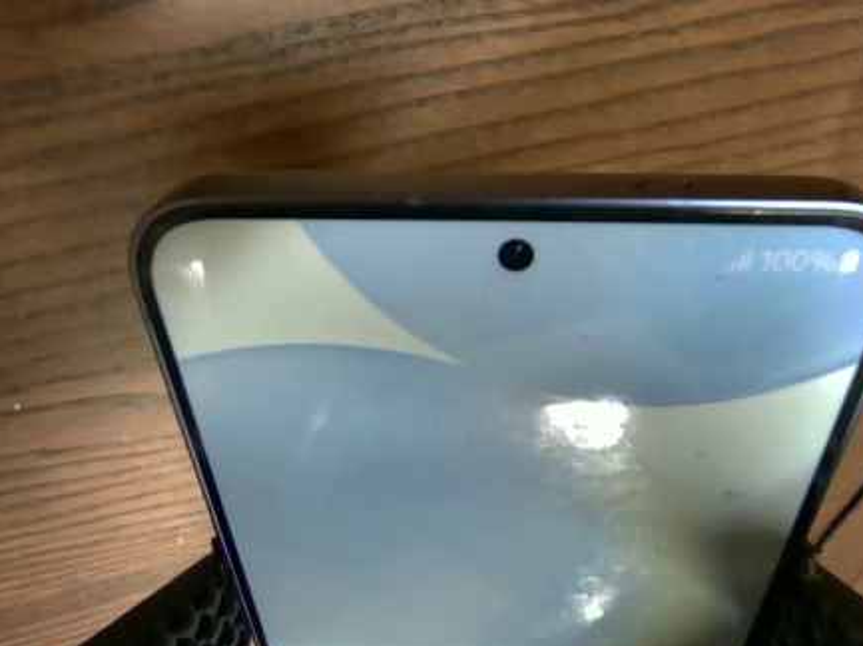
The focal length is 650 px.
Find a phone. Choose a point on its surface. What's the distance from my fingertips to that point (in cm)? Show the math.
Where the fingertips would meet: pixel (471, 589), depth: about 9.5 cm
Phone: pixel (519, 375), depth: about 6.7 cm
Ahead = object depth - fingertip depth = 6.7 - 9.5 = -2.8 cm
Right of the fingertips: about 0.5 cm
Down from the fingertips: about -3.2 cm
Total distance = sqrt(ahead^2 + right^2 + down^2) = sqrt((-2.8)^2 + 0.5^2 + (-3.2)^2) = 4.3 cm
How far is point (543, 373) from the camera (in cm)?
6.7
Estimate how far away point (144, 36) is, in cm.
13.0
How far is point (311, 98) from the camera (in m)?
0.149
